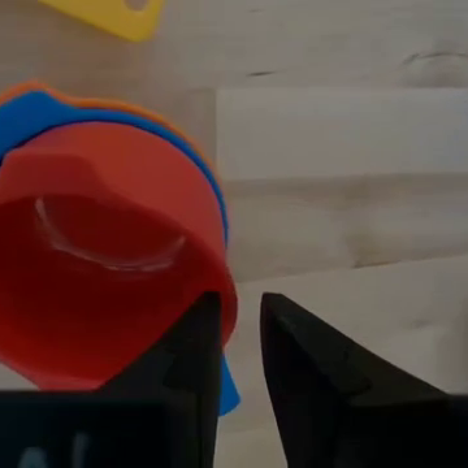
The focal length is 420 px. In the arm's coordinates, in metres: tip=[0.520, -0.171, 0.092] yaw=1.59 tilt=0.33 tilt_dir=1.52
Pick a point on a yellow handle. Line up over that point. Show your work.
Yellow handle: at (130, 24)
Spot straight below the gripper: (197, 251)
Offset right in the image: about -0.013 m
Offset up in the image: about 0.073 m
Image right, in the arm's axes = (cos(yaw), sin(yaw)) = (cos(1.59), sin(1.59)) = (-0.019, 1.000)
Image up, in the arm's axes = (-sin(yaw), cos(yaw)) = (-1.000, -0.019)
Move = offset right * image right + offset up * image up = -0.013 * (-0.019, 1.000) + 0.073 * (-1.000, -0.019) = (-0.073, -0.014) m
New position = tip + move = (0.520, -0.171) + (-0.073, -0.014) = (0.447, -0.185) m
Distance to move = sqrt((-0.073)^2 + (-0.014)^2) = 0.074 m
Lined up to begin with (within 0.02 m)? 0.074 >= 0.02, so no
